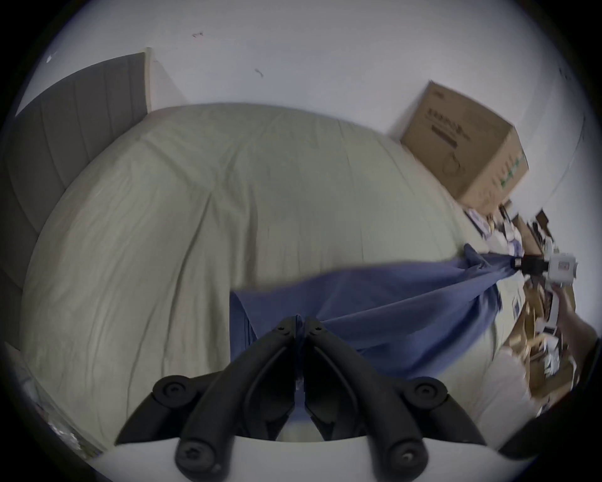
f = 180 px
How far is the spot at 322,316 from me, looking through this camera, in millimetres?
186 mm
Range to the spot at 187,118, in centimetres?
46.6 cm
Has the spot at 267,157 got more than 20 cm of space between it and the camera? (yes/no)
Yes
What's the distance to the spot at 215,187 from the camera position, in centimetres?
27.7 cm
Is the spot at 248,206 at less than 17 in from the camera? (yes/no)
Yes
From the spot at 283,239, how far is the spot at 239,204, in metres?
0.094 m
